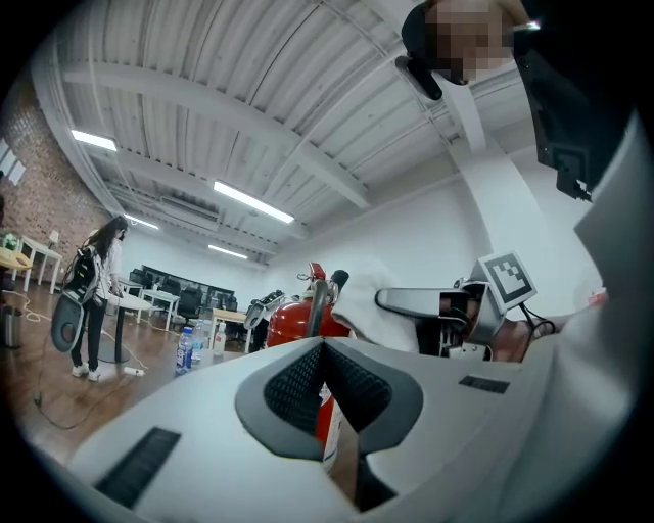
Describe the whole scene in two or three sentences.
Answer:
A fisheye view from a gripper shows its pale body and dark jaws in front of a red fire extinguisher, with a white cloth and another mechanical part with a black-and-white marker nearby. Behind them is a large office-like room with a wooden floor, desks, chairs and a person with long dark hair standing on the left. Bright strip lights hang under a white ribbed ceiling, and another person with a blurred face is partly visible at the top right.
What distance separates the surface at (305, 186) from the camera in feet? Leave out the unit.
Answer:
8.0
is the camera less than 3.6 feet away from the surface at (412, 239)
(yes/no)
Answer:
no
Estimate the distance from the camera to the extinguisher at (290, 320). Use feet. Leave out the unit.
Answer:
0.6
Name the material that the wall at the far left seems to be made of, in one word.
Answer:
Brick
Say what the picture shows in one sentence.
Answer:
The picture shows a wide-angle view from a robotic gripper near a red fire extinguisher in a spacious office-like room with people in it.
